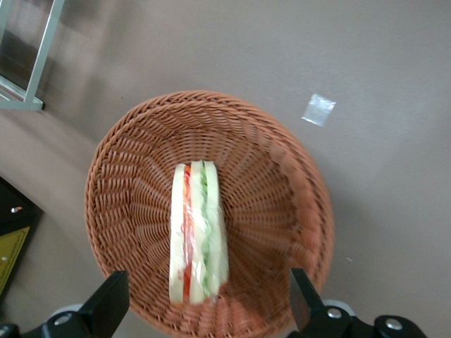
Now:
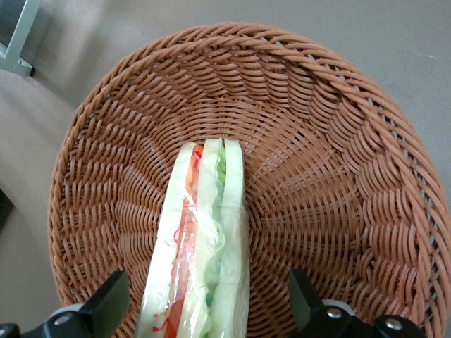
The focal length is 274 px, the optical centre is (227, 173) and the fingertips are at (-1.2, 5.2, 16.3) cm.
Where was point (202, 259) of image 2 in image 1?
[199, 241]
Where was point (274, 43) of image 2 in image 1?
[230, 105]
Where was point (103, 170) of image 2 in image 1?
[119, 183]
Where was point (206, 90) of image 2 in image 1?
[188, 125]
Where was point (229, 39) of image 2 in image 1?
[201, 103]
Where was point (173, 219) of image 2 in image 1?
[179, 218]
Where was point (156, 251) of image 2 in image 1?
[172, 238]
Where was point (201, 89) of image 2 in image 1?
[184, 124]
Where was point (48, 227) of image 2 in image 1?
[87, 227]
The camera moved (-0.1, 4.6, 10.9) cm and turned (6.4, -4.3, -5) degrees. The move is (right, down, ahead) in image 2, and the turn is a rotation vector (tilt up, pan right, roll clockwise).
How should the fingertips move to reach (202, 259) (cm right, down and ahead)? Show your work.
In image 1: (199, 241)
Lens distortion: small, but there's too little parallax to triangulate reliably
Depth by eye ≈ 14.4 cm
Right of the camera = (x - centre x) × depth / focal length = (202 - 227) × 14.4 / 274 = -1.3 cm
Down from the camera = (y - centre y) × depth / focal length = (259 - 173) × 14.4 / 274 = 4.5 cm
Offset = (right, down, depth) - fingertips = (-1.3, 4.5, 14.4) - (-1.2, 5.2, 16.3) = (-0.1, -0.7, -1.9) cm
Would closing now pinch that exact spot? yes
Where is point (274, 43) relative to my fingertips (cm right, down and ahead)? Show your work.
In image 1: (230, 105)
Lens distortion: small
Corrected for the turn = (230, 105) rotated by (-6.4, 4.3, 5) degrees = (255, 138)
Disparity in y = 138 - 43 = 95 px
Pixels from centre = 138 - 173 = -35 px
Depth = (focal length × move down - pixels from centre × move ahead) / disparity = (274 × 4.6 - (-35) × 10.9) / 95 = (1260.4 - (-381.5)) / 95 = 1641.9 / 95 = 17.3 cm
Right of the camera = (x - centre x) × depth / focal length = (274 - 227) × 17.3 / 274 = 3.0 cm
Down from the camera = (y - centre y) × depth / focal length = (43 - 173) × 17.3 / 274 = -8.2 cm
Offset = (right, down, depth) - fingertips = (3.0, -8.2, 17.3) - (-1.2, 5.2, 16.3) = (4.2, -13.4, 1.0) cm
Would closing now pinch that exact spot? no
